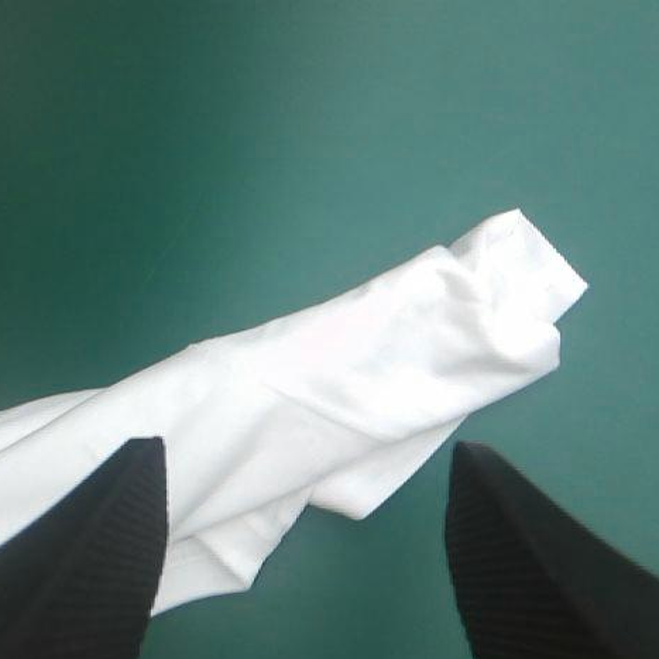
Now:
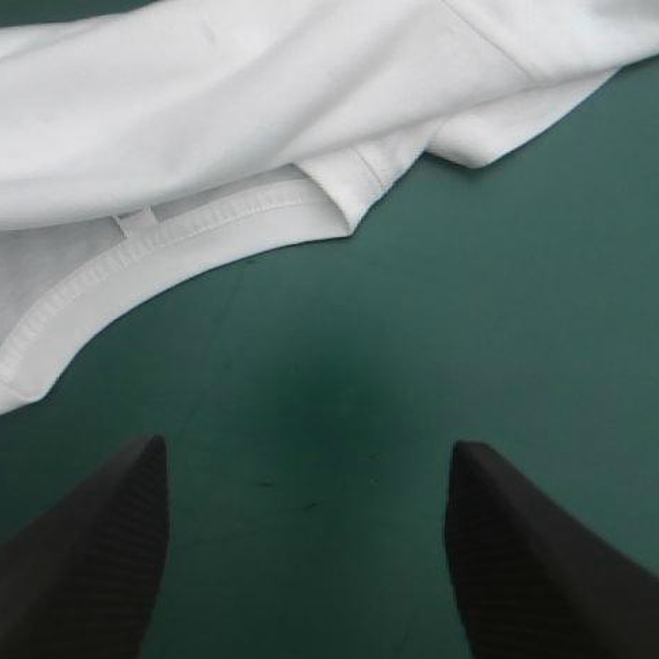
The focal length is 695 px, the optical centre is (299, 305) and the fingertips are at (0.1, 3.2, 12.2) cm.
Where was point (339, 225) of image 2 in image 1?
[236, 582]
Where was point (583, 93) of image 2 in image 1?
[441, 438]
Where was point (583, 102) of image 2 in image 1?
[444, 443]
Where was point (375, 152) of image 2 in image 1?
[258, 520]
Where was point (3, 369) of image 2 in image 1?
out of view
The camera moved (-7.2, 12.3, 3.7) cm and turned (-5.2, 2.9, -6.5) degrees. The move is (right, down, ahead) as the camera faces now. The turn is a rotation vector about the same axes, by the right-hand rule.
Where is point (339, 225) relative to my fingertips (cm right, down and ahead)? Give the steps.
In image 1: (236, 582)
Lens distortion: small
Without the rotation = (236, 582) rotated by (5.2, -2.9, 6.5) degrees = (176, 502)
Parallax in y = 502 - 225 = 277 px
Pixels from centre = 502 - 305 = 197 px
Depth = (focal length * move down - pixels from centre * move ahead) / parallax = (695 * 12.3 - 197 * 3.7) / 277 = (8548.5 - 728.9) / 277 = 7819.6 / 277 = 28.2 cm
Right of the camera = (x - centre x) * depth / focal length = (339 - 299) * 28.2 / 695 = 1.6 cm
Down from the camera = (y - centre y) * depth / focal length = (225 - 305) * 28.2 / 695 = -3.2 cm
From the fingertips = (right, down, depth) - fingertips = (1.6, -3.2, 28.2) - (0.1, 3.2, 12.2) = (1.5, -6.4, 16.0) cm
Would the fingertips close on that exact spot? no
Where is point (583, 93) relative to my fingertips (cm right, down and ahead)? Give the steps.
In image 1: (441, 438)
Lens distortion: small
Without the rotation = (441, 438) rotated by (5.2, -2.9, 6.5) degrees = (391, 386)
Parallax in y = 386 - 93 = 293 px
Pixels from centre = 386 - 305 = 81 px
Depth = (focal length * move down - pixels from centre * move ahead) / parallax = (695 * 12.3 - 81 * 3.7) / 293 = (8548.5 - 299.7) / 293 = 8248.8 / 293 = 28.2 cm
Right of the camera ~ 11.4 cm
Down from the camera ~ -8.5 cm
From the fingertips = (right, down, depth) - fingertips = (11.4, -8.5, 28.2) - (0.1, 3.2, 12.2) = (11.3, -11.7, 16.0) cm
Would the fingertips close on that exact spot? no
